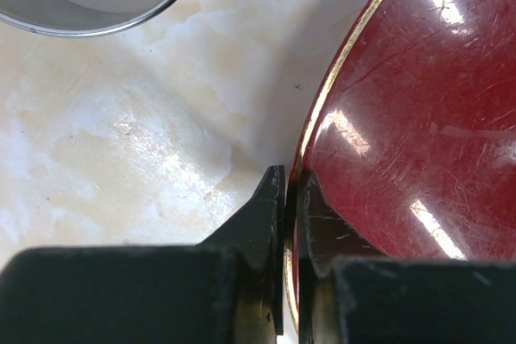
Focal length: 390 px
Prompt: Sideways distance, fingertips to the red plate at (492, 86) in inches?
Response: 3.0 inches to the right, more or less.

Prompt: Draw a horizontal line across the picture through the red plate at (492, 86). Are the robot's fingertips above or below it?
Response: The robot's fingertips appear below the red plate at (492, 86) in the picture.

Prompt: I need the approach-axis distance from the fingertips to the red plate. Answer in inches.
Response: About 1.0 inches along the axis.

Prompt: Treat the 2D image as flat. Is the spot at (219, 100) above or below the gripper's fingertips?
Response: The spot at (219, 100) appears above the gripper's fingertips in the 2D image.

